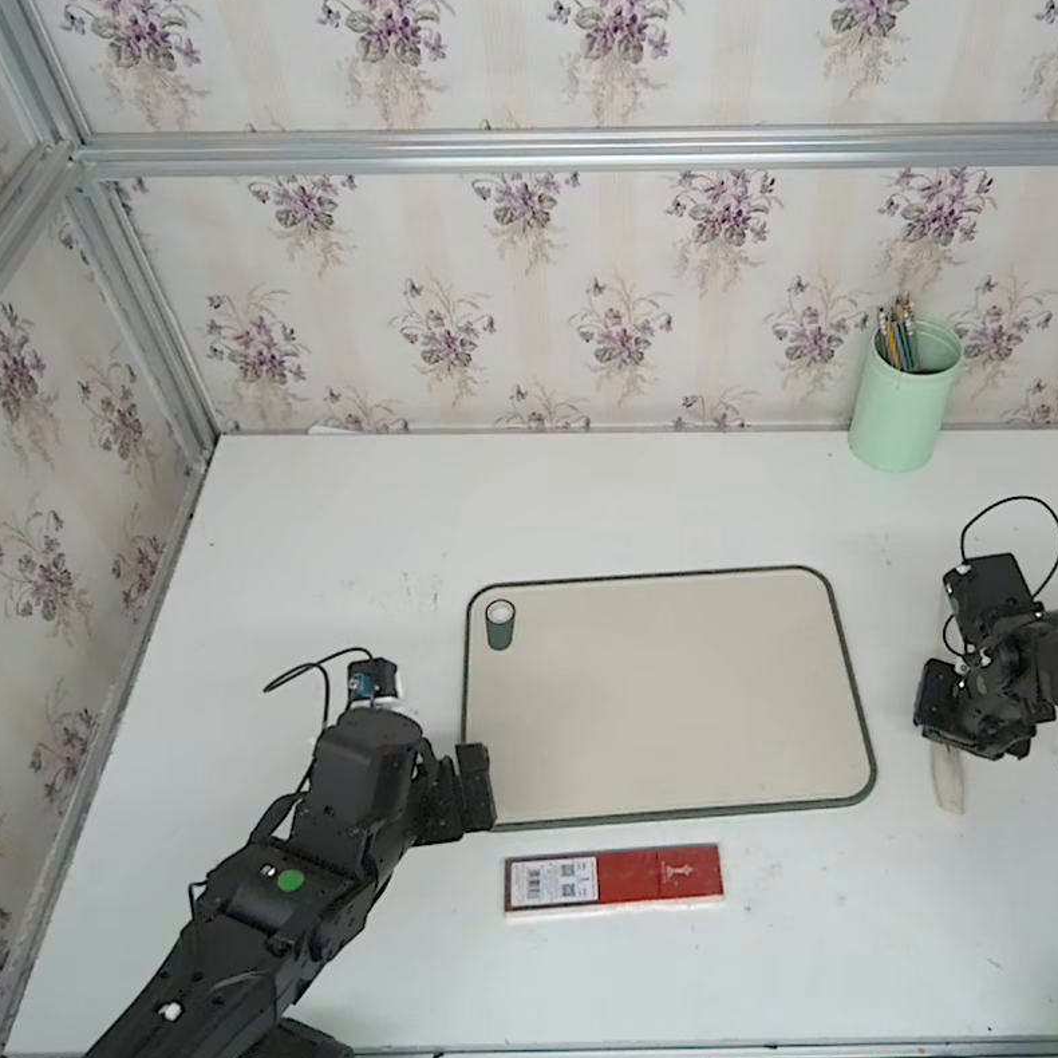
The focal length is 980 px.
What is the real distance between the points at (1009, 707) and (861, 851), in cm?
21.1
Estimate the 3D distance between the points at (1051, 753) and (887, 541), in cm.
29.2
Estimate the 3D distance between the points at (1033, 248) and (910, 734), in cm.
56.2
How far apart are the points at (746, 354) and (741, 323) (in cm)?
4.8
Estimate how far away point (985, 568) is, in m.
0.807
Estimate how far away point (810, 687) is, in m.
0.999
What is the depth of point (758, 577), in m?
1.074
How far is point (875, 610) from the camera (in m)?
1.056
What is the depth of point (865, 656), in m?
1.016
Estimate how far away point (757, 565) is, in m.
1.088
